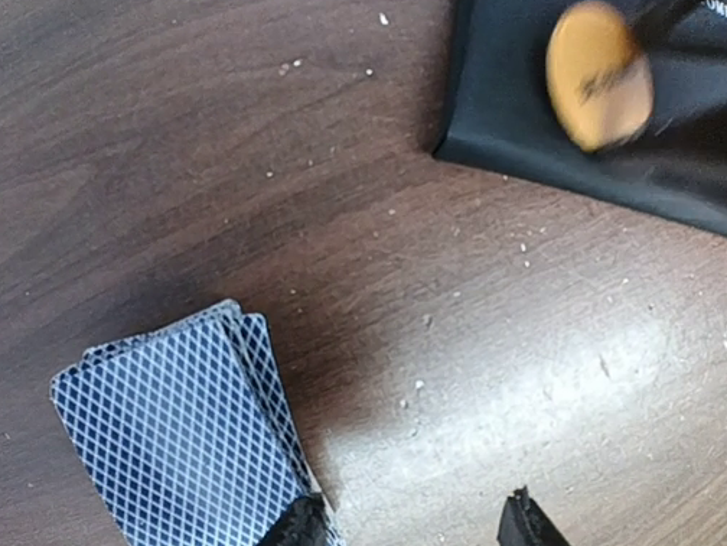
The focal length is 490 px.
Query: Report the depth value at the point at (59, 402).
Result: roughly 11.9 centimeters
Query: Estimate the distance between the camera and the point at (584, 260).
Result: roughly 16.1 centimeters
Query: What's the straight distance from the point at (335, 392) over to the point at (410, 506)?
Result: roughly 5.0 centimeters
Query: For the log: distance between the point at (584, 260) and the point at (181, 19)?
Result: roughly 16.8 centimeters
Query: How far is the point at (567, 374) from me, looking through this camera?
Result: roughly 16.1 centimeters
